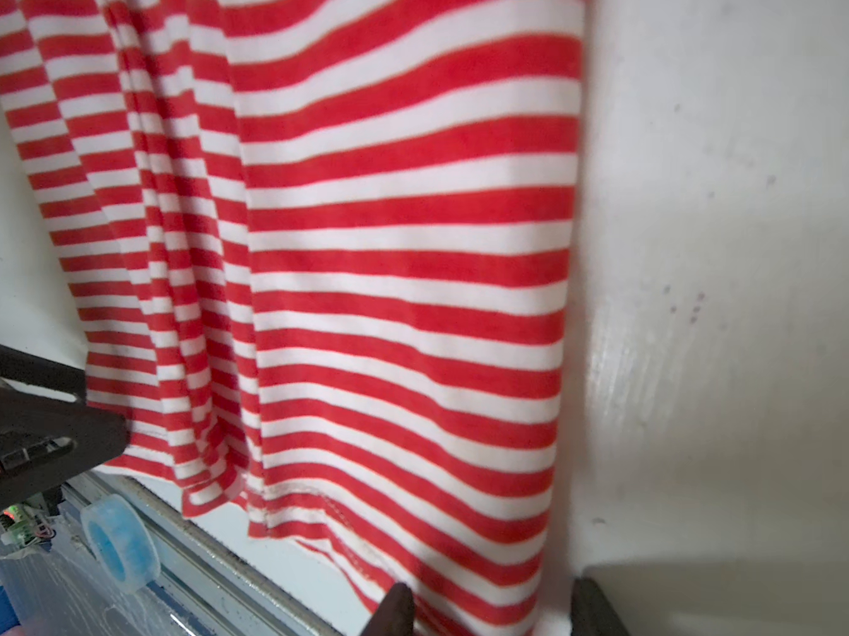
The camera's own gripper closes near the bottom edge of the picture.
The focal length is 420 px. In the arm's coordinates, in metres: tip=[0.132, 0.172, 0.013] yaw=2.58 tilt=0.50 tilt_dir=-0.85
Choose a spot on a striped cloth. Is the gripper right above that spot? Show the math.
Striped cloth: at (299, 167)
Going straight down, the gripper lands at: (486, 610)
Error right in the image ≈ -0.046 m
Error up in the image ≈ 0.087 m
Image right, in the arm's axes = (cos(yaw), sin(yaw)) = (cos(2.58), sin(2.58)) = (-0.846, 0.533)
Image up, in the arm's axes = (-sin(yaw), cos(yaw)) = (-0.533, -0.846)
Move = error right × image right + error up × image up = -0.046 × (-0.846, 0.533) + 0.087 × (-0.533, -0.846) = (-0.007, -0.098) m
Target = tip + move = (0.132, 0.172) + (-0.007, -0.098) = (0.125, 0.074) m
Distance to move = √((-0.007)² + (-0.098)²) = 0.098 m
Lined up (within 0.02 m)? 0.098 ≥ 0.02, so no
